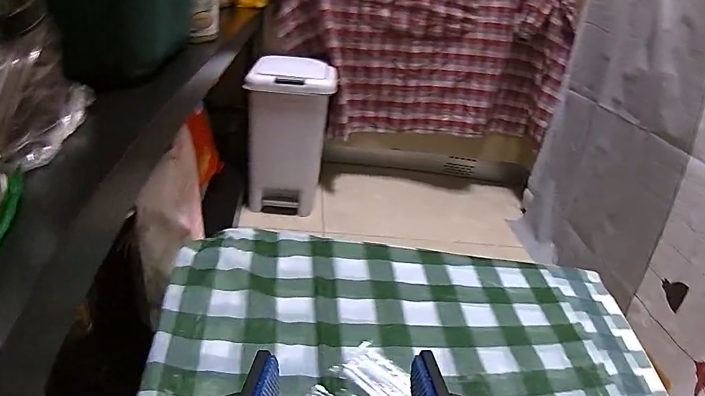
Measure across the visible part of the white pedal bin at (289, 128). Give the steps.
Physical span ≈ 16.9 cm
Opposite edges: (248, 131), (323, 139)
Apparent span = √((323 − 248)² + (139 − 131)²) = 75 px
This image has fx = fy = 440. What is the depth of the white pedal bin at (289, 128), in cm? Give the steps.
Depth = focal length × physical span ÷ apparent span = 440 × 16.9 ÷ 75 = 99.1 cm
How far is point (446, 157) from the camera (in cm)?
130.6
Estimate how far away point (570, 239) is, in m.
0.989
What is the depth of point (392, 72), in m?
1.070
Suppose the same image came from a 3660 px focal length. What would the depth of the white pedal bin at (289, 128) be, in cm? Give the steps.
Depth = focal length × physical span ÷ apparent span = 3660 × 16.9 ÷ 75 = 824.7 cm
